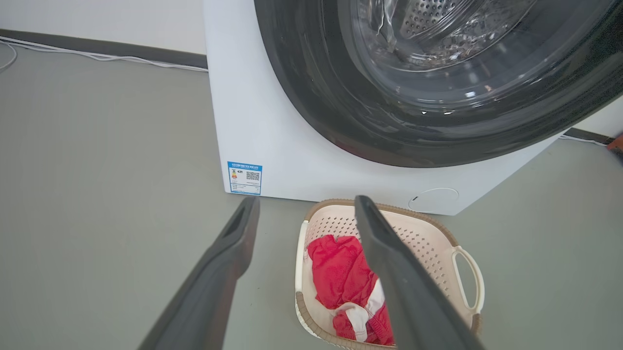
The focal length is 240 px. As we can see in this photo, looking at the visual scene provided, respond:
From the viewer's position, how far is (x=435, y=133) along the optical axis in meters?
0.373

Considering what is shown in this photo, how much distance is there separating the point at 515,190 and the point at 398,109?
0.717 meters

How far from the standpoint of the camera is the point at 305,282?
0.474 meters

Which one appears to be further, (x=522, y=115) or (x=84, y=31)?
(x=84, y=31)

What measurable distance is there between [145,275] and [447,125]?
0.597 meters

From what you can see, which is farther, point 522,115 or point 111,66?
point 111,66

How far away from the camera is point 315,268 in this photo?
1.624 ft

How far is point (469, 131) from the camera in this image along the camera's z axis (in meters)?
0.365

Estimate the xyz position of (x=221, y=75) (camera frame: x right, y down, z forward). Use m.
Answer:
(-0.129, -0.134, 0.347)

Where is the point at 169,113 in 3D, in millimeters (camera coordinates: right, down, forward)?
(-405, -151, 679)

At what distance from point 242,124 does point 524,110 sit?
1.442ft

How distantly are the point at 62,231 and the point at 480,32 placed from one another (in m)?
0.810

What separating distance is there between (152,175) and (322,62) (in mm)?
499

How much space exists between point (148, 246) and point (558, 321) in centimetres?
97.2

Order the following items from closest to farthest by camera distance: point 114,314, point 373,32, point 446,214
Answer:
point 373,32
point 114,314
point 446,214

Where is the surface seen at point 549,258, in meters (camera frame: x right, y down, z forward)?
(0.690, 0.268, 0.641)

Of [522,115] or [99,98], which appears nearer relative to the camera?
[522,115]

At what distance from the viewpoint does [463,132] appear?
0.367 meters

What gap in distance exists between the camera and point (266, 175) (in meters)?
0.531

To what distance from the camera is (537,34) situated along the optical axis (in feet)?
0.976

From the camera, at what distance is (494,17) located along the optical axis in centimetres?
30.0

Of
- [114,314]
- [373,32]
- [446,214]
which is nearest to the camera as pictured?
[373,32]

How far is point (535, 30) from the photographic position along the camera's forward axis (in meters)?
0.296
